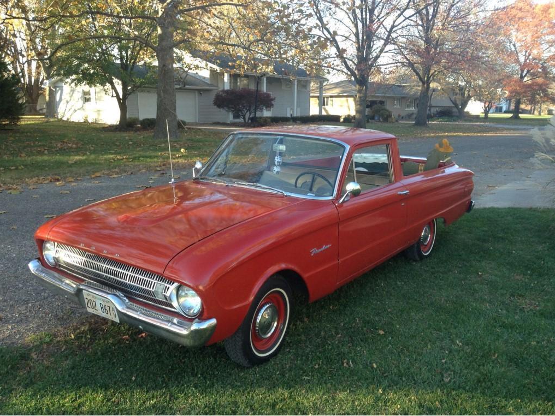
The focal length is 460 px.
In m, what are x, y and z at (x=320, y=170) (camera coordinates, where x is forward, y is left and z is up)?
(3.96, -0.37, 0.32)

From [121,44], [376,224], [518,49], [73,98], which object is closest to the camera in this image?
[376,224]

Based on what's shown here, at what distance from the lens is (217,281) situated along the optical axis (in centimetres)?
262

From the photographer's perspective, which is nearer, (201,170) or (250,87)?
(201,170)

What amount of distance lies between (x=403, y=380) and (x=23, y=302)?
123 inches

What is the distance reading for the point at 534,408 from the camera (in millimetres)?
2792

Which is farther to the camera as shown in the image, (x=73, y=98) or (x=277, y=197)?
(x=73, y=98)

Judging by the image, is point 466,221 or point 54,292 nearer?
point 54,292

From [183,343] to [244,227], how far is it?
0.82 m

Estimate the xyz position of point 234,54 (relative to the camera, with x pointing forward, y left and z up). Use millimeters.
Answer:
(15624, 1456, 5225)

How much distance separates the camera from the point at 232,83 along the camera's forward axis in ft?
105

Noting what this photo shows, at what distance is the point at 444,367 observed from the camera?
3.18 m

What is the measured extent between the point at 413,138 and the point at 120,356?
21.3 metres

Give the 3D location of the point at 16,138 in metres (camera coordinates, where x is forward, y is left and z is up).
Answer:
(16.09, 9.15, 2.42)

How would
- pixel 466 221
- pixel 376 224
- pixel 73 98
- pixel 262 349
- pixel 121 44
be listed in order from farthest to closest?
pixel 73 98
pixel 121 44
pixel 466 221
pixel 376 224
pixel 262 349

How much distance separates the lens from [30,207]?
6.86 metres

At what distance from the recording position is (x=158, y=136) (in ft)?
55.5

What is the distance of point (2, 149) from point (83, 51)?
7.87 meters

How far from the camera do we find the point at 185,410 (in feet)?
8.75

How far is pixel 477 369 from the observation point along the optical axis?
316 centimetres

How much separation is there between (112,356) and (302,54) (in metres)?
13.4

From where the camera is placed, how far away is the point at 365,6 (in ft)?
68.9

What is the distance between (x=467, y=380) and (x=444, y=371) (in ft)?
0.51
